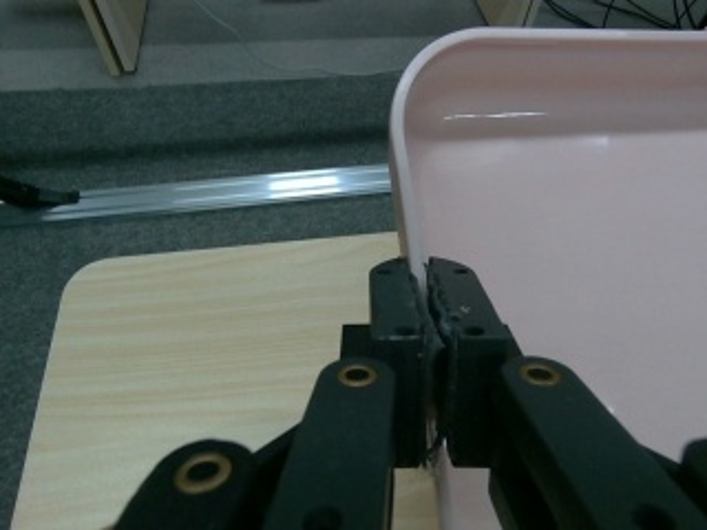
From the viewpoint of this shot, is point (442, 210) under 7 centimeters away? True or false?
false

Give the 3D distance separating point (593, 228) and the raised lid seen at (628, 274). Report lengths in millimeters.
roughly 22 millimeters

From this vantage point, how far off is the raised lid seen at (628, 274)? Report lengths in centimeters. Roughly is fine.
roughly 17 centimeters

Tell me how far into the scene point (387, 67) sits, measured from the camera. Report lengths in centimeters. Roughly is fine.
roughly 145 centimeters

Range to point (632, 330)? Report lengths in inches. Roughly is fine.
roughly 7 inches

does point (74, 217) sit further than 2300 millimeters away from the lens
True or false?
false

